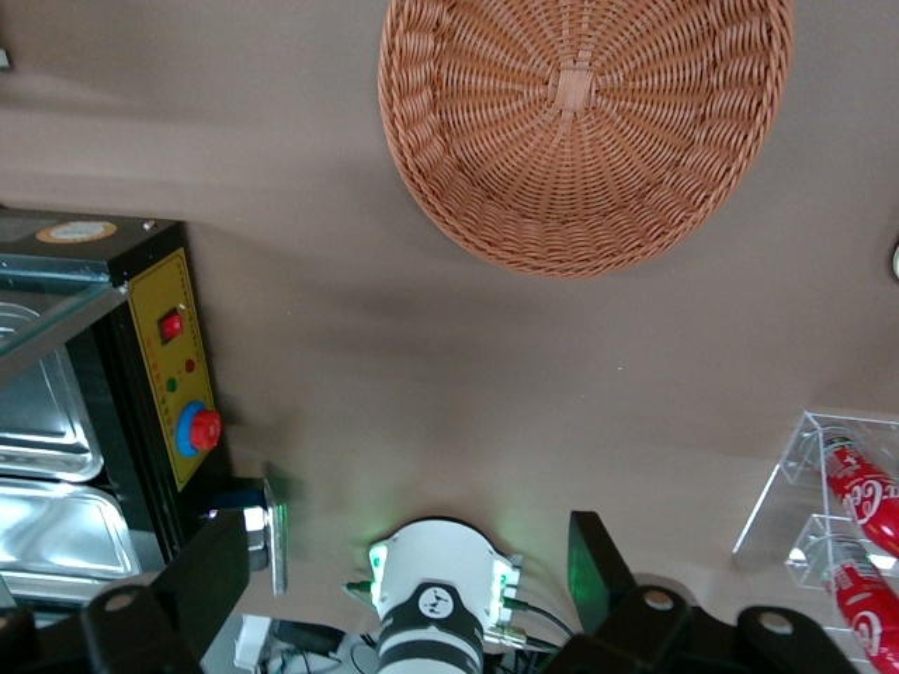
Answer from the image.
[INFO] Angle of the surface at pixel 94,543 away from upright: 88°
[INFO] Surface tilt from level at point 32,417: 1°
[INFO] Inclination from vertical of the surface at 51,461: 58°
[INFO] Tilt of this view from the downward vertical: 29°
